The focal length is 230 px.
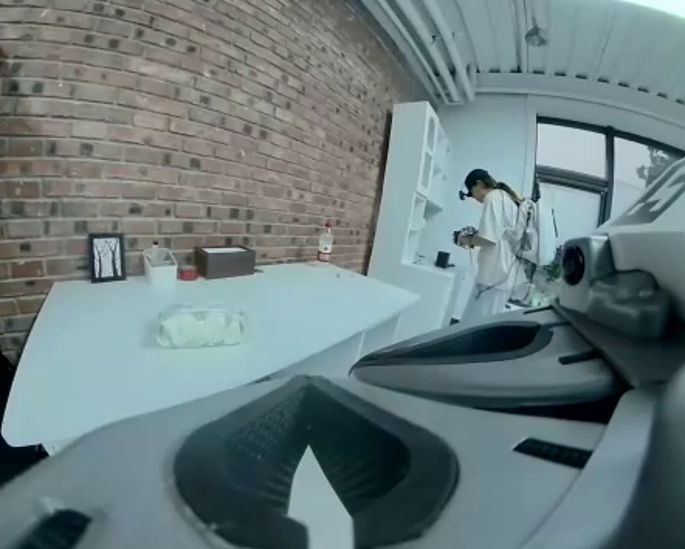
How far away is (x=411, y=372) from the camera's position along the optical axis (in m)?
0.087

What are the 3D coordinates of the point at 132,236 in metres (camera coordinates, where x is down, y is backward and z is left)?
(-0.116, -0.562, 0.664)

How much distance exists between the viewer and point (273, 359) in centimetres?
42.5

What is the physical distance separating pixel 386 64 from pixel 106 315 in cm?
218.3

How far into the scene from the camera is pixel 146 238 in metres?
0.603

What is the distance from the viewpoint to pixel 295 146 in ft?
3.261

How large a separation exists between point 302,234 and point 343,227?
1.182 feet

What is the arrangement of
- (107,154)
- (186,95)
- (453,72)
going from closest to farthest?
(107,154) < (186,95) < (453,72)

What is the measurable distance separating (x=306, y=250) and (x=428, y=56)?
222.0 cm

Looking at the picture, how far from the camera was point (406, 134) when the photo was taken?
1497 mm

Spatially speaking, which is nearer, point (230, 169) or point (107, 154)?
point (107, 154)

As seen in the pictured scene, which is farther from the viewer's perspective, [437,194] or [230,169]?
[437,194]

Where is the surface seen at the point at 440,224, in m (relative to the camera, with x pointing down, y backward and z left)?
(-0.547, -2.523, -1.101)

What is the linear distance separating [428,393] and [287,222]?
1102mm

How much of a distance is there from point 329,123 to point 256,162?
0.528 m

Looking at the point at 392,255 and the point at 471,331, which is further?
the point at 392,255

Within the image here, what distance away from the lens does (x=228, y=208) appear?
2.708 feet

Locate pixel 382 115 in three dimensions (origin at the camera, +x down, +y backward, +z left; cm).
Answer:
(-115.5, -151.6, -32.1)

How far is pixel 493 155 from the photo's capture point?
2188mm

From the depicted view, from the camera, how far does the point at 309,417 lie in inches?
3.92

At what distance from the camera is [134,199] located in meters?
0.535

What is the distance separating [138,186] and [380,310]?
0.885 m

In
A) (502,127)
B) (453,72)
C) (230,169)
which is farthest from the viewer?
(502,127)
